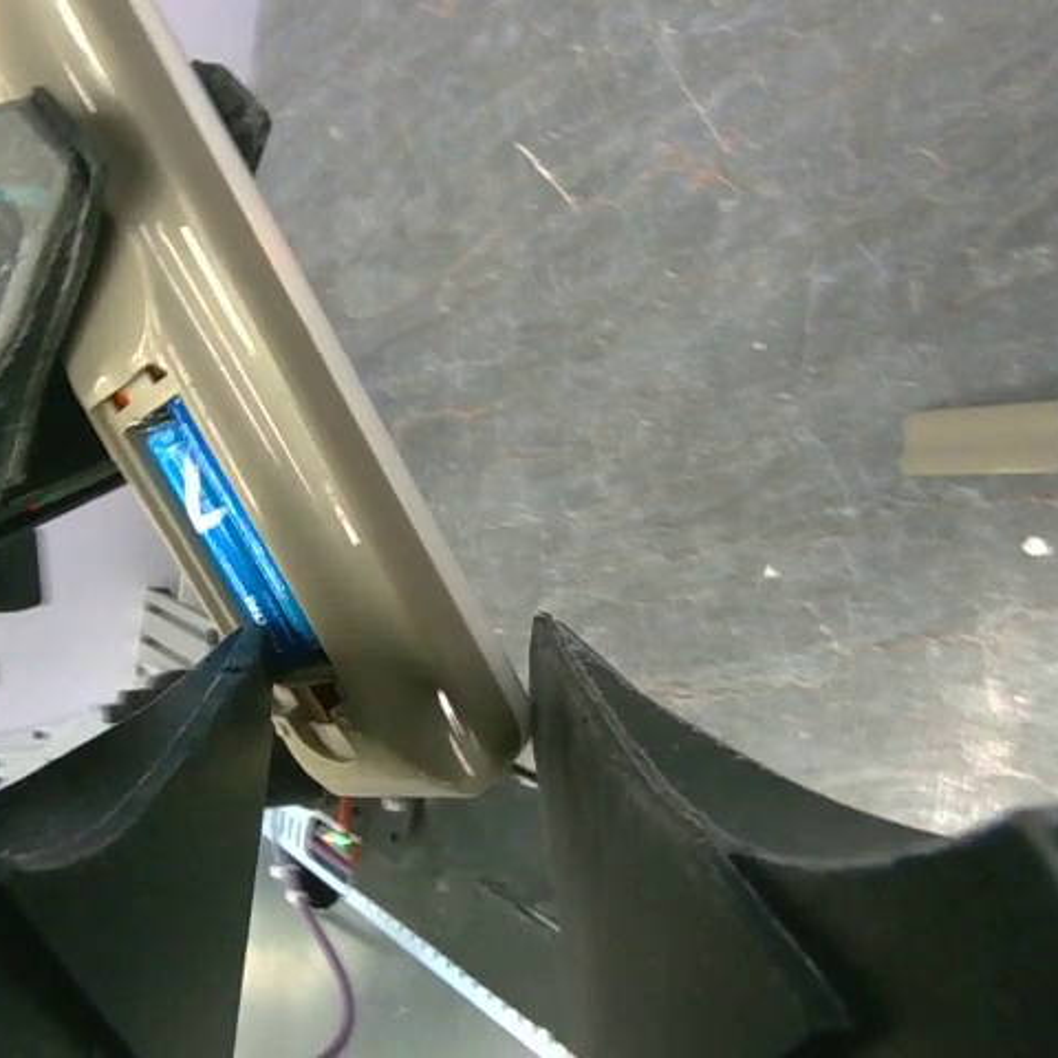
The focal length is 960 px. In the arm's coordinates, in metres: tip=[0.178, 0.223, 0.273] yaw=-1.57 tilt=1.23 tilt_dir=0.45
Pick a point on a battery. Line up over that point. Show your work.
Battery: pixel (197, 479)
Spot straight below the gripper: (400, 641)
Offset right in the picture ≈ -0.007 m
Offset up in the picture ≈ 0.023 m
Picture right, in the arm's axes = (cos(yaw), sin(yaw)) = (cos(-1.57), sin(-1.57)) = (0.001, -1.000)
Picture up, in the arm's axes = (-sin(yaw), cos(yaw)) = (1.000, 0.001)
Move = offset right * picture right + offset up * picture up = -0.007 * (0.001, -1.000) + 0.023 * (1.000, 0.001) = (0.023, 0.007) m
New position = tip + move = (0.178, 0.223) + (0.023, 0.007) = (0.201, 0.230) m
Distance to move = sqrt(0.023^2 + 0.007^2) = 0.024 m
Lined up before moving (within 0.02 m)? 0.024 >= 0.02, so no
